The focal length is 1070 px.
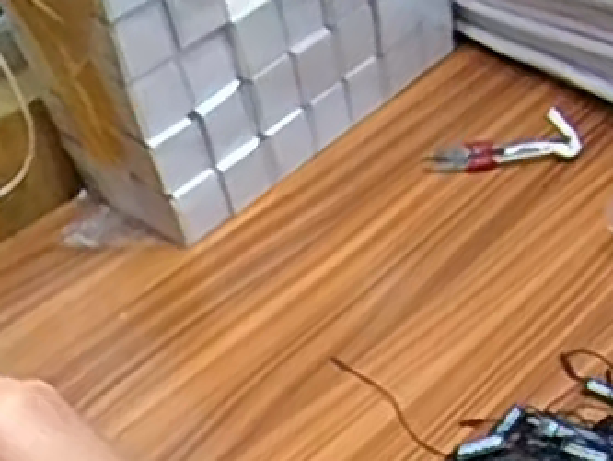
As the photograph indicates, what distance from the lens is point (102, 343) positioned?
68.7 centimetres

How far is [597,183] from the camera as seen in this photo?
2.287ft

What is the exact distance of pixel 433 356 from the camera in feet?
2.037

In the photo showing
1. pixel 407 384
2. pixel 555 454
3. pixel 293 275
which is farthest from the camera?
pixel 293 275

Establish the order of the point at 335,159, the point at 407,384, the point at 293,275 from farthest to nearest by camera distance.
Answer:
the point at 335,159 → the point at 293,275 → the point at 407,384

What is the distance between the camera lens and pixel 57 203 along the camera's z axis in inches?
31.42

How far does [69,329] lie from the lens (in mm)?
710

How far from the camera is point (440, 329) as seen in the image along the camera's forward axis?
63.9 cm

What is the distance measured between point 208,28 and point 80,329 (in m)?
0.207

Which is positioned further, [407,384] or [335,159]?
[335,159]

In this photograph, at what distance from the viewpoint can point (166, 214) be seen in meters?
0.722

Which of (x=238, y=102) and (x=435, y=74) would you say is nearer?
(x=238, y=102)

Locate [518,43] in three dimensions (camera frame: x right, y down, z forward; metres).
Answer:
(0.159, -0.141, 0.790)

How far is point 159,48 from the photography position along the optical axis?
0.650m

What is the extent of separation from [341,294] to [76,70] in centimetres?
21.3

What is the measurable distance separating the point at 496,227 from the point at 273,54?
18.5 centimetres

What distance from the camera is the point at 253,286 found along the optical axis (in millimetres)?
693

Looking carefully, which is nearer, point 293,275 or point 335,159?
point 293,275

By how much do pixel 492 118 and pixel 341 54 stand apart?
0.393ft

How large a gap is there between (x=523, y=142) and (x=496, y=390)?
0.697 feet

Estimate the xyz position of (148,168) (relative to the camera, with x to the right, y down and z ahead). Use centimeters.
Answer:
(-9.8, -3.9, 69.4)

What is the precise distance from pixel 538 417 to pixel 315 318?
0.162 metres

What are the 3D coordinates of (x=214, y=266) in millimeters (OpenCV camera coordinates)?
(-59, 23, 713)
